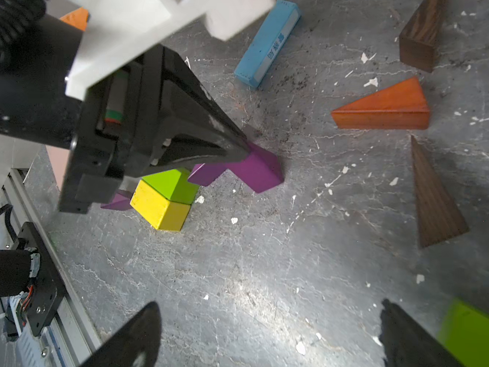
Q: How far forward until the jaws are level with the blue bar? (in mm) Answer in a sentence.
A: For the fingertips to be even with the blue bar, the arm must advance 219 millimeters.
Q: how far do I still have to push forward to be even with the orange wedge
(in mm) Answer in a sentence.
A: The gripper's remaining advance to be level with the orange wedge is 106 millimeters.
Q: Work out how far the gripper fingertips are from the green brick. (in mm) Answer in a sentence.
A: From the fingertips, the distance to the green brick comes to 106 millimeters.
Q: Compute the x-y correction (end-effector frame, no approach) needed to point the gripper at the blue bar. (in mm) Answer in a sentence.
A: To line the gripper up with the blue bar, it should move 10 millimeters left and 83 millimeters up.
